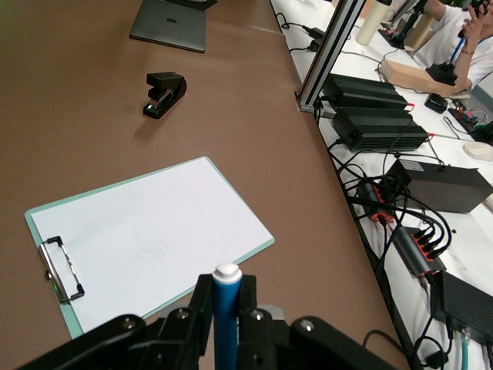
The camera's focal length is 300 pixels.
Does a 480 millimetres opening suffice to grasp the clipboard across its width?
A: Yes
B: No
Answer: A
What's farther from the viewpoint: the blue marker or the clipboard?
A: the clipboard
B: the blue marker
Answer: A
